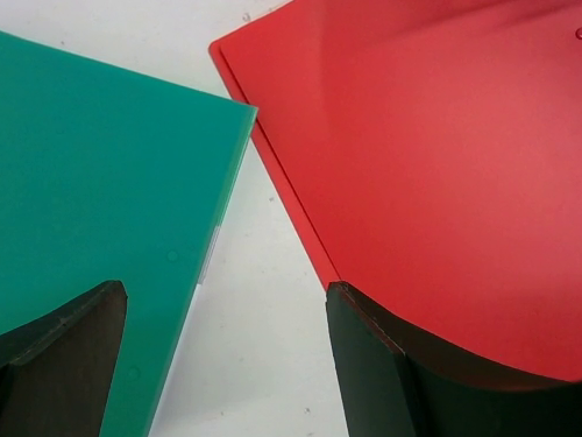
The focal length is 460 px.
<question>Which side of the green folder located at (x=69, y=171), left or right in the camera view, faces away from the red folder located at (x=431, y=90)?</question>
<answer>left</answer>
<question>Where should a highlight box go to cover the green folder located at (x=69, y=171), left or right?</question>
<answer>left</answer>
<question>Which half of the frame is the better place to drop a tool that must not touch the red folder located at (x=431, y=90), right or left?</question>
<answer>left</answer>
